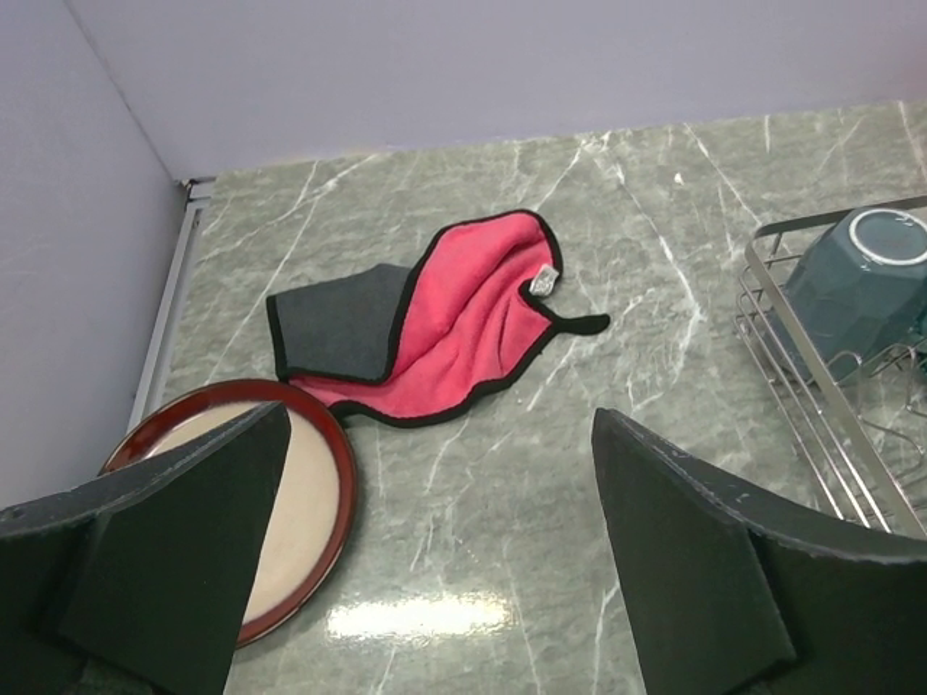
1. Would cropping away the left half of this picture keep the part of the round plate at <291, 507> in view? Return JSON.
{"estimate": "no"}
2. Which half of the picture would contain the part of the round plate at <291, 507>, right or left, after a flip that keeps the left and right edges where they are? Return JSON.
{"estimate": "left"}
